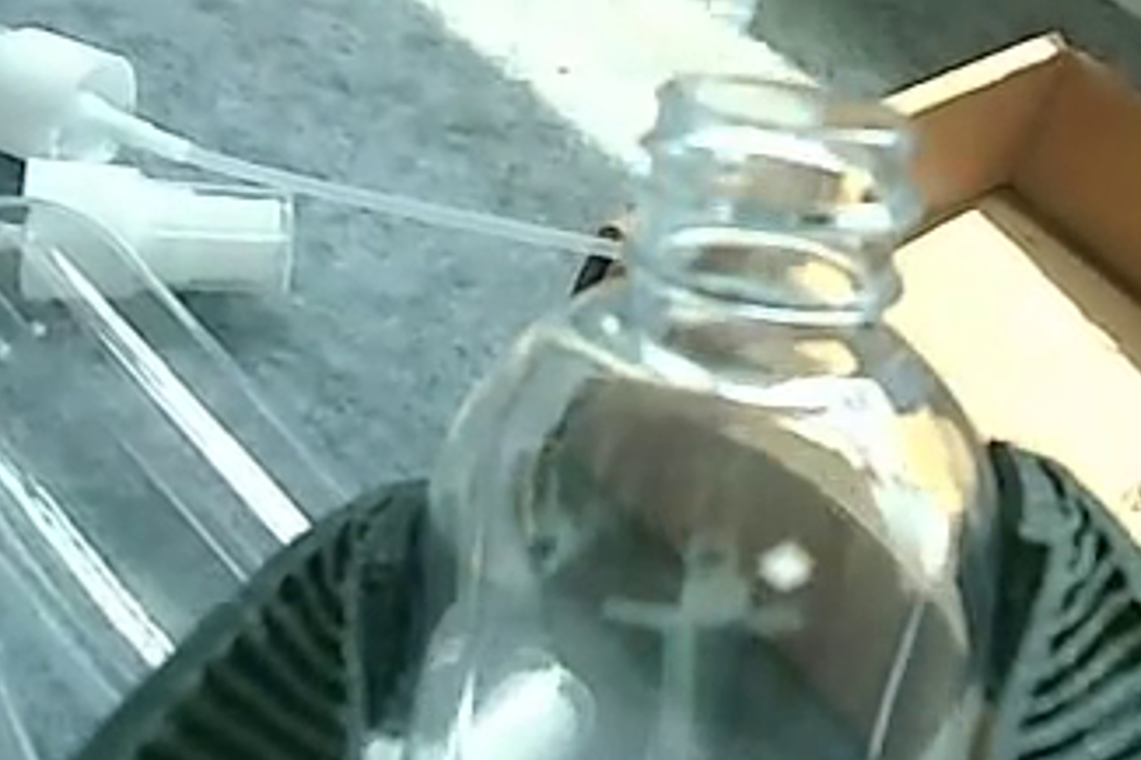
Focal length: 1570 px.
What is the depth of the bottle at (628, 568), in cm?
11.4
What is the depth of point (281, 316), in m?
0.269
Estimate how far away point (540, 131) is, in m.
0.331
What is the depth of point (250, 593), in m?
0.105
